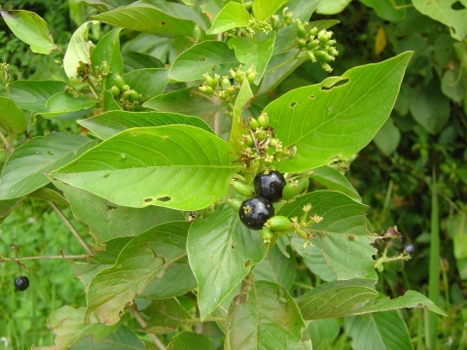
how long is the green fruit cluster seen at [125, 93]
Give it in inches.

0.5 inches

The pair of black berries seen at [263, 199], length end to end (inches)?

0.8 inches

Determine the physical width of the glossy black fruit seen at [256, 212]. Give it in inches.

0.4 inches

